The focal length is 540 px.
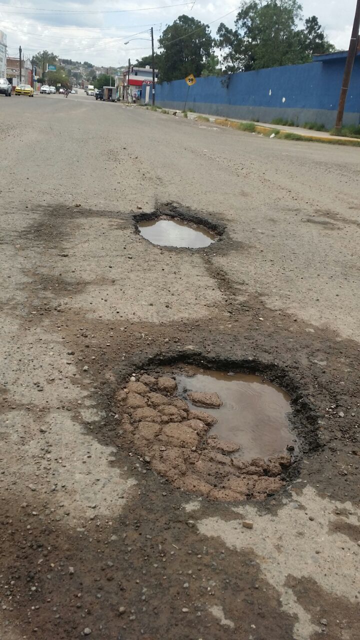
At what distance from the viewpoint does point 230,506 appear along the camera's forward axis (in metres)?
2.28

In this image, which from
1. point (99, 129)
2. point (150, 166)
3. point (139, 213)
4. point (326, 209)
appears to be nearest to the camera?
point (139, 213)

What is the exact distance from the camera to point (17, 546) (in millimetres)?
1963

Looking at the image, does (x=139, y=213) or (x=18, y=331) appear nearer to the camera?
(x=18, y=331)

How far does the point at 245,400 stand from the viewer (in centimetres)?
326

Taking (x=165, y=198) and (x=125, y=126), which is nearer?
(x=165, y=198)

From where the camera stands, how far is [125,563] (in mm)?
1922

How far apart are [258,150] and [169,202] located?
32.9 ft

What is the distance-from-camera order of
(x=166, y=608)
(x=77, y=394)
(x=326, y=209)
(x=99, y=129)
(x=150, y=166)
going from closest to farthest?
(x=166, y=608), (x=77, y=394), (x=326, y=209), (x=150, y=166), (x=99, y=129)

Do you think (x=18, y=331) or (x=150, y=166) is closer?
(x=18, y=331)

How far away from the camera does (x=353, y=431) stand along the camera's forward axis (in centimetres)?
286

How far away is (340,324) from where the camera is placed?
13.5 ft

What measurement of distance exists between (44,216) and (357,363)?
4191mm

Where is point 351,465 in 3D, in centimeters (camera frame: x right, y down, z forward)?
(83, 70, 259)

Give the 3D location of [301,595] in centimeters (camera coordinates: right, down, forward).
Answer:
(43, 97, 188)

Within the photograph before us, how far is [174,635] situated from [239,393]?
1.75m

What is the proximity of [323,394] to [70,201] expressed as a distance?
502 centimetres

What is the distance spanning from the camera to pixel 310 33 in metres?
52.8

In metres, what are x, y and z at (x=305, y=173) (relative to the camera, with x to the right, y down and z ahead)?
(2.73, -3.18, 11.68)

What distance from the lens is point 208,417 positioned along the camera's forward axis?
300 centimetres

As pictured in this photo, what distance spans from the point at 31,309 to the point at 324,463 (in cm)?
231

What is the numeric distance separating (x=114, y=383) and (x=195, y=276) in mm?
2018

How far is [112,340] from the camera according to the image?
3.55m
